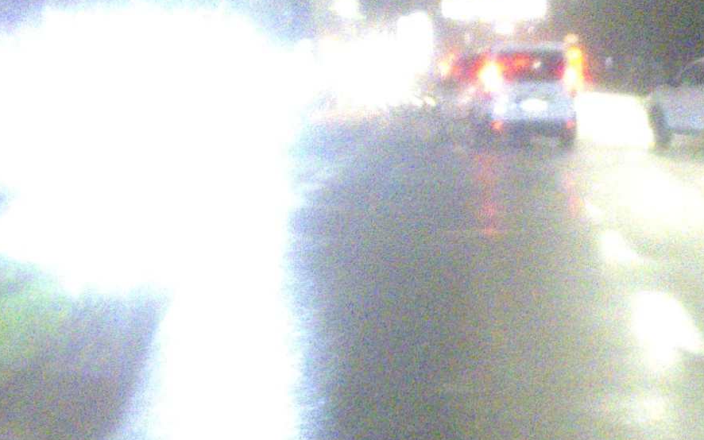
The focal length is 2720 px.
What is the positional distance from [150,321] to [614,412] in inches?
183

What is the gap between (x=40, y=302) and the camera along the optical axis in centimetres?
1476

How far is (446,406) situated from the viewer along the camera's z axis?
12141 millimetres

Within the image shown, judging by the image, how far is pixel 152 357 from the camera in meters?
14.1

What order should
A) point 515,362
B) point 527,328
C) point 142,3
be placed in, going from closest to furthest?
point 515,362 → point 527,328 → point 142,3

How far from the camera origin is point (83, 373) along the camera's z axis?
1349 cm

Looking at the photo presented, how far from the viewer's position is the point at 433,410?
12057 millimetres

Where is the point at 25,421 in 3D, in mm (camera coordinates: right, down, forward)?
(-1377, 841, 11645)

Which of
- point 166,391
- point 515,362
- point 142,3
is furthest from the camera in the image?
point 142,3

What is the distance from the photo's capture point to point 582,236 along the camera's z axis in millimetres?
22903

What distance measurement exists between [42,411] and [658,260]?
911 centimetres

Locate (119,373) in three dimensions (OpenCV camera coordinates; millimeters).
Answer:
(-1139, 750, 13507)

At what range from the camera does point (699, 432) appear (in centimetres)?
1148

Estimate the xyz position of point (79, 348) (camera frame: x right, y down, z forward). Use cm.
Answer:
(-135, 63, 1369)

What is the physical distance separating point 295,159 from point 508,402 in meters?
29.9

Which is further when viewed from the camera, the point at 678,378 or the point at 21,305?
the point at 21,305

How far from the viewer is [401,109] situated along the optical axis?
42277 mm

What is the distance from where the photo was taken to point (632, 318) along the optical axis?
53.3ft

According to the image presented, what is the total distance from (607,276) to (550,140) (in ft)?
89.8

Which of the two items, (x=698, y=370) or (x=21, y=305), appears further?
(x=21, y=305)

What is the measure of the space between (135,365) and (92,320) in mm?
984

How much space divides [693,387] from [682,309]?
12.7 feet
